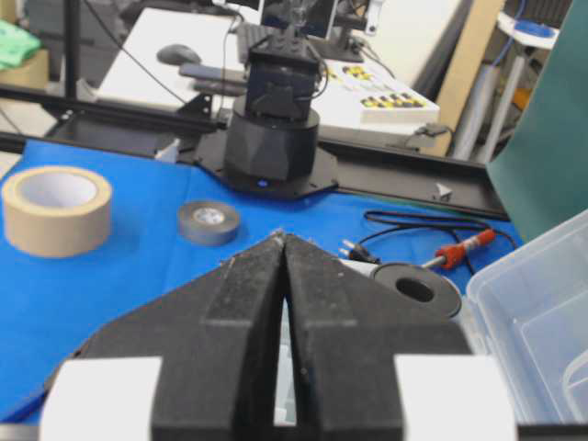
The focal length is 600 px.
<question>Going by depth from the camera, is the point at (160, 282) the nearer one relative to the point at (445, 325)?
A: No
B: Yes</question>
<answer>A</answer>
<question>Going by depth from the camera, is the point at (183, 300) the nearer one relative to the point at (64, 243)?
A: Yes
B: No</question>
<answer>A</answer>
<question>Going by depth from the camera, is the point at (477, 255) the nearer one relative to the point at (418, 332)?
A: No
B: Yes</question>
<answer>A</answer>
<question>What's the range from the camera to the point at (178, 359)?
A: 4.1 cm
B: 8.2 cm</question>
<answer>B</answer>
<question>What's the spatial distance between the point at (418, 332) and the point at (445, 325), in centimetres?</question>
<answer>0.5 cm.</answer>
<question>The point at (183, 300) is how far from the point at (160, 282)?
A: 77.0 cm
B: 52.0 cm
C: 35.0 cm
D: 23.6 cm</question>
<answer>B</answer>
